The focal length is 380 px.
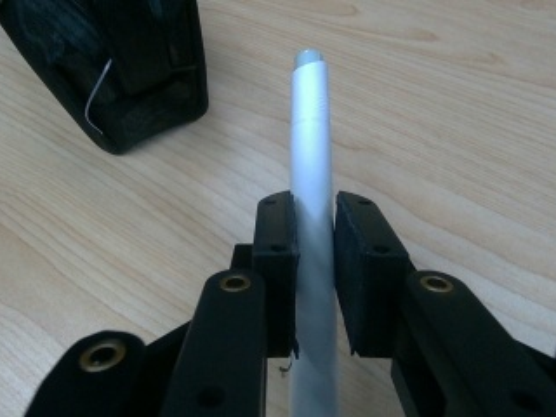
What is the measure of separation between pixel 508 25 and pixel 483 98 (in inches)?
2.49

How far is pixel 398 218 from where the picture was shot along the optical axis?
162 mm

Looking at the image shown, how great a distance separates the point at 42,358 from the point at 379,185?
152mm

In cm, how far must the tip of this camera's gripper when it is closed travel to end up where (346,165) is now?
7.2

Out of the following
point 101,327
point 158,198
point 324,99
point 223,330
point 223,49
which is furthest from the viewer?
point 223,49

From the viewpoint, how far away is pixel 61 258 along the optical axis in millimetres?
159

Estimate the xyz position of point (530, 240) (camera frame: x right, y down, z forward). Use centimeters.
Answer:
(10.4, 1.3, 15.5)

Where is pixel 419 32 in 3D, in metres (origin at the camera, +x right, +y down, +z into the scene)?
(0.082, -0.102, 0.218)

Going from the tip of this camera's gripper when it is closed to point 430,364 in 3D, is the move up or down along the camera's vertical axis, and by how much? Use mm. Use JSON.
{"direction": "down", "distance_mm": 19}

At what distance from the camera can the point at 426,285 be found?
0.240ft

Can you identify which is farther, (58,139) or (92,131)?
(58,139)

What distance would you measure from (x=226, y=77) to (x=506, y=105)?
0.146 meters

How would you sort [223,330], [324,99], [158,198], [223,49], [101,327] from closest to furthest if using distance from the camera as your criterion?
[223,330], [324,99], [101,327], [158,198], [223,49]

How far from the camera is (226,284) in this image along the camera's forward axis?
74mm

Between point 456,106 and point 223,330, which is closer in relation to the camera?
point 223,330

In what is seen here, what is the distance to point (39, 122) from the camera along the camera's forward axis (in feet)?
0.645

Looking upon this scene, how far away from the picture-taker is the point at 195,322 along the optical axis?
63 millimetres

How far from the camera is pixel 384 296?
0.078 meters

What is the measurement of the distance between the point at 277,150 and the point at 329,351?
10.9 cm

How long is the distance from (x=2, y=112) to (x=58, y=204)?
0.075 metres

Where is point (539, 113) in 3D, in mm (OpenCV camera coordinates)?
(129, -47, 186)

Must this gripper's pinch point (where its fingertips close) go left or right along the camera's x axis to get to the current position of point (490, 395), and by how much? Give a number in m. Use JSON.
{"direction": "right", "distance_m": 0.019}

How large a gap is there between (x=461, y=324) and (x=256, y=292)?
3.5cm

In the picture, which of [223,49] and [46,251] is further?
[223,49]

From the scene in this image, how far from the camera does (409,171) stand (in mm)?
173

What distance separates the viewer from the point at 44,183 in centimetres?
17.7

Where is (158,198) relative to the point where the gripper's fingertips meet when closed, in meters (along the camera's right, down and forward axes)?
(-0.062, -0.011, 0.058)
